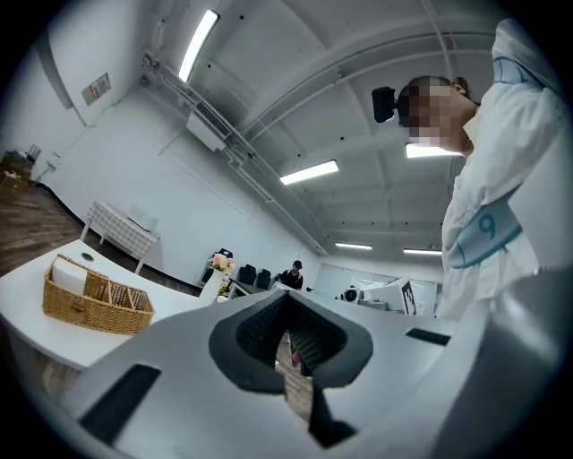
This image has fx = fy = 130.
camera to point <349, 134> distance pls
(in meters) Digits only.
1.990
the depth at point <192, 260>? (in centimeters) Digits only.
248.5
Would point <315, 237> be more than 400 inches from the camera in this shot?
no
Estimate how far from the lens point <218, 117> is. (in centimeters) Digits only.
189.4
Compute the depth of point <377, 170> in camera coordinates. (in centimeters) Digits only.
239.7
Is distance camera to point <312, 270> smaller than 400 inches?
yes
